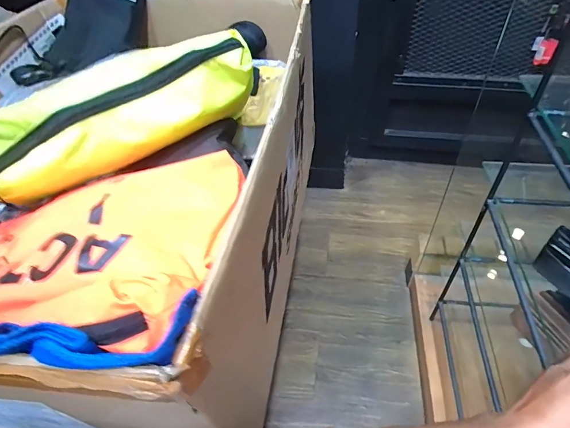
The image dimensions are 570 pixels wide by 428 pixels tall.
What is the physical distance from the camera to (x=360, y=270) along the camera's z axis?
1166 millimetres

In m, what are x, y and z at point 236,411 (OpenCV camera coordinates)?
(-0.060, 0.247, 0.470)

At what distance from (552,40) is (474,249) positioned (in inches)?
27.13

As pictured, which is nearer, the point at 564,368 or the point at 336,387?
the point at 564,368

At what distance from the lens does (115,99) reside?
36.7 centimetres

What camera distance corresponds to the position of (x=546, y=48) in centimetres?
108.9

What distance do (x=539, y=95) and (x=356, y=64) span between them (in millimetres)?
614

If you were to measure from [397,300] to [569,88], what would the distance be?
0.879 metres

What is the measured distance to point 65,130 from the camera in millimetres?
349

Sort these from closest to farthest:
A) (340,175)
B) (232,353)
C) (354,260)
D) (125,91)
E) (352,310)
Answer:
(125,91) → (232,353) → (352,310) → (354,260) → (340,175)

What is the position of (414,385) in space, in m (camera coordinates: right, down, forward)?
(0.333, 0.440, 0.931)

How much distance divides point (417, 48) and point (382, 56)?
0.111 metres

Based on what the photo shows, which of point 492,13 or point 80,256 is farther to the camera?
point 492,13

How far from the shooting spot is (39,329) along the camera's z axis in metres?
0.234

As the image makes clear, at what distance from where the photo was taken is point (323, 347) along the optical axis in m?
0.988

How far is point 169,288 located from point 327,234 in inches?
40.81

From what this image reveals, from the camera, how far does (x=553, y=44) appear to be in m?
1.076

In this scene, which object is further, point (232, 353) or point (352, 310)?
point (352, 310)

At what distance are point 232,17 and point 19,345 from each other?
2.406 ft

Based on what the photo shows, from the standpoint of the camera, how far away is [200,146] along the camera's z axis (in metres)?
0.411

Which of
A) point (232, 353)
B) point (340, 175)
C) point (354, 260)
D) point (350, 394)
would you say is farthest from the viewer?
point (340, 175)

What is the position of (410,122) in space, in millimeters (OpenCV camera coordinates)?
(478, -345, 1370)

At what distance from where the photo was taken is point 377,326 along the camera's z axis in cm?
103.3
